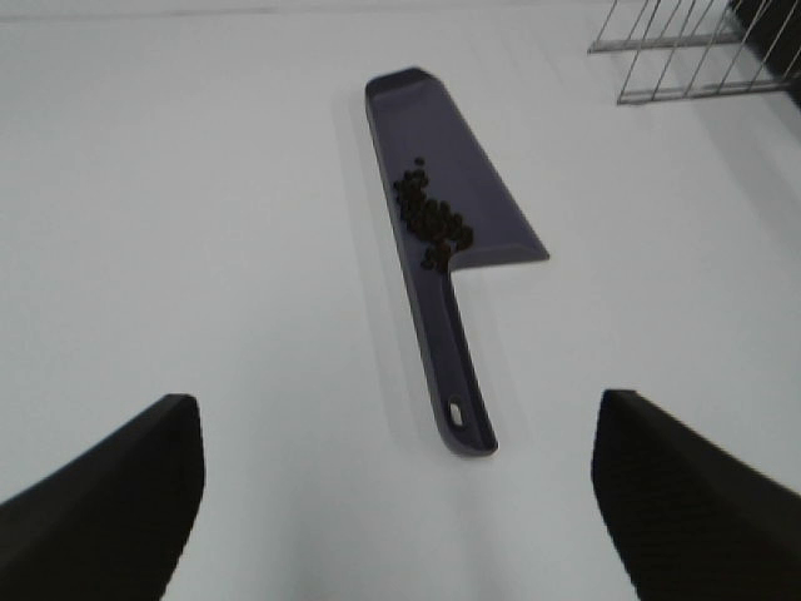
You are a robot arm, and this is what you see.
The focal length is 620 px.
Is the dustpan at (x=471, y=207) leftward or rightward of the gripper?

The dustpan at (x=471, y=207)? right.

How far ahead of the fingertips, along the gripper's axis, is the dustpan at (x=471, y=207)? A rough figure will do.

0.38 m more.

